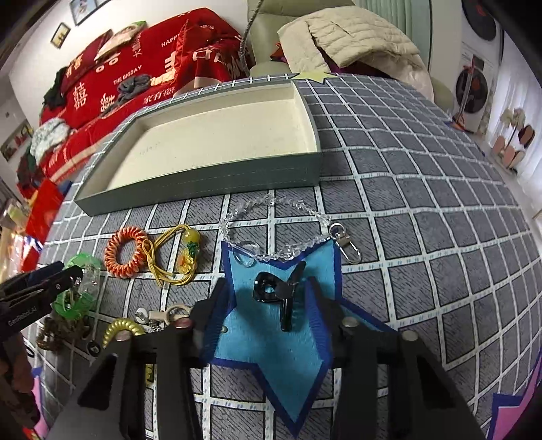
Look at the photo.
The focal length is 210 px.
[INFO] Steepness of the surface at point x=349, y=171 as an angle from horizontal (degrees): 0 degrees
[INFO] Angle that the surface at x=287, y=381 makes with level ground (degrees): 1 degree
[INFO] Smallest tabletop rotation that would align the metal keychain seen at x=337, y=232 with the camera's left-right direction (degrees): 69 degrees
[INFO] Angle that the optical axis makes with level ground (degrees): 54 degrees
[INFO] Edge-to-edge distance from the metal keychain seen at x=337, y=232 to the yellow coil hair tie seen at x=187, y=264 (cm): 9.5 centimeters
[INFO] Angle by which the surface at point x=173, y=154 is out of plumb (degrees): 89 degrees
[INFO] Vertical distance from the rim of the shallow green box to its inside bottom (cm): 3.2 centimeters
